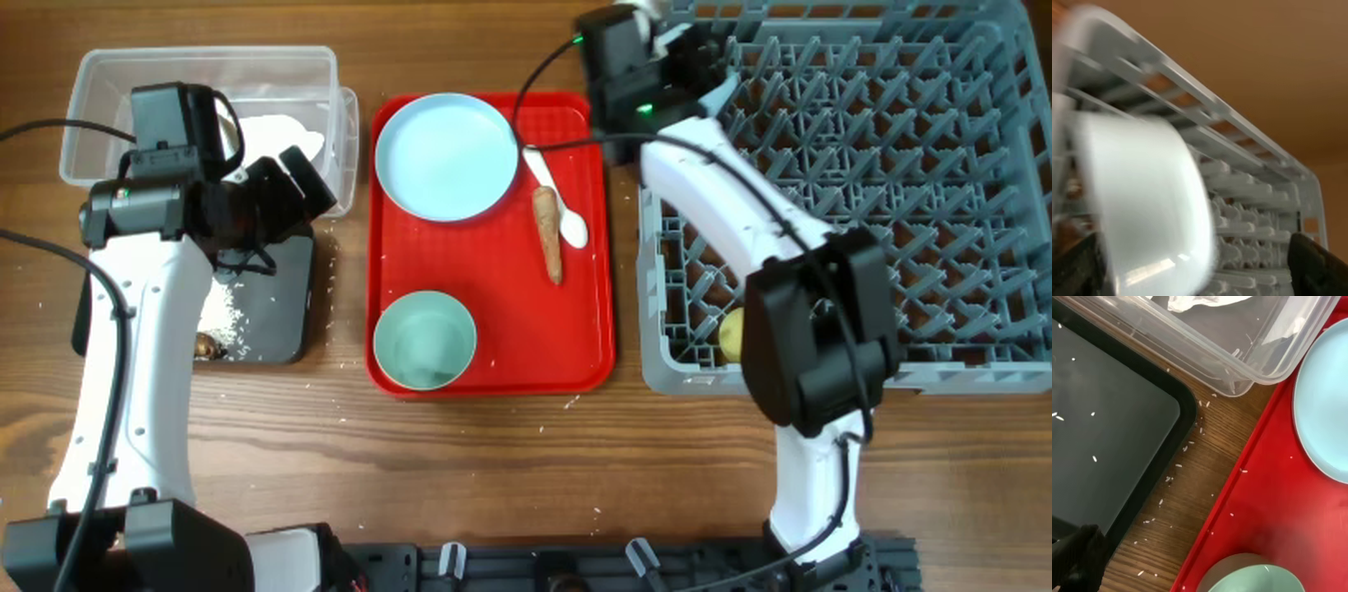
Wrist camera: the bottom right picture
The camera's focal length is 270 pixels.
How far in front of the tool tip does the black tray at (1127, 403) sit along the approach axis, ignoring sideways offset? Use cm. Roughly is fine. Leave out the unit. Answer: 16
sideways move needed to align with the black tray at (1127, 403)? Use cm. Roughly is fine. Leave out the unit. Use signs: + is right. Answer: -10
